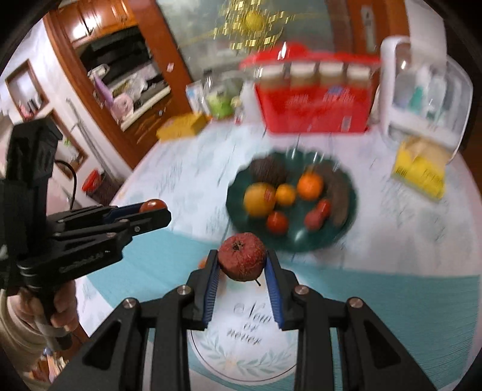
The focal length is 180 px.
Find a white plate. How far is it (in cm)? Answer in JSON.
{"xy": [244, 337], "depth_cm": 21.8}
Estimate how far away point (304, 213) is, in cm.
30.4
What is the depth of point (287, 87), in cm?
32.9
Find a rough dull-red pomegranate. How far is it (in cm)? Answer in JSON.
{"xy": [242, 260], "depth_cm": 10.3}
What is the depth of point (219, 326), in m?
0.236
